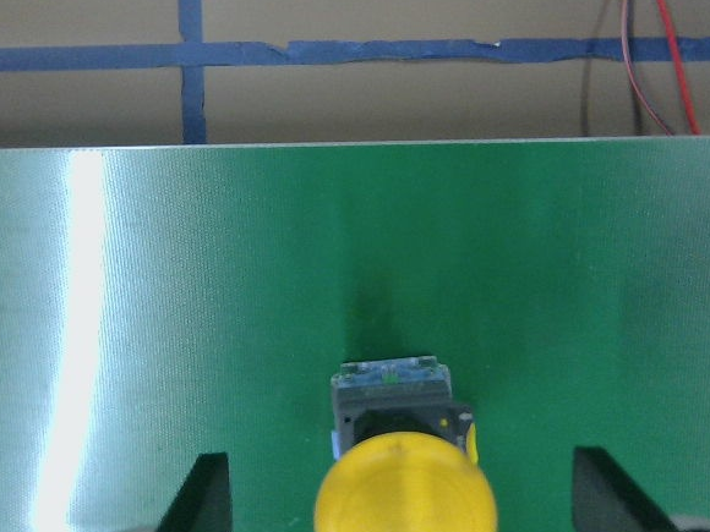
### From where this photo was taken, how far away is the spot at (137, 530)?
A) 42.9 centimetres
B) 19.9 centimetres
B) 19.9 centimetres

### Who's closer to the camera, the spot at (605, 132) or the spot at (364, 464)?
A) the spot at (364, 464)
B) the spot at (605, 132)
A) the spot at (364, 464)

### What's the range from the camera to the spot at (28, 423)?
A) 29.5 centimetres
B) 19.6 centimetres
B) 19.6 centimetres

### Range to the spot at (442, 198)?
A) 18.0 centimetres
B) 174.7 centimetres
C) 38.5 centimetres
D) 82.0 centimetres
A) 18.0 centimetres

